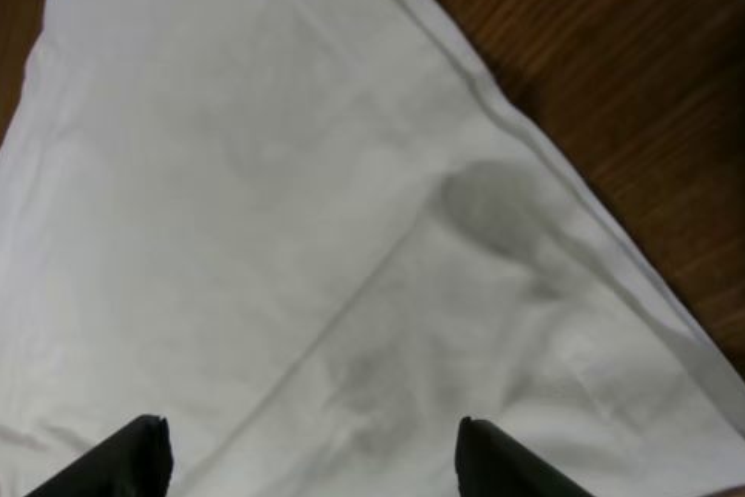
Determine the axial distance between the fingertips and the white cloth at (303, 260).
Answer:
~11.6 cm
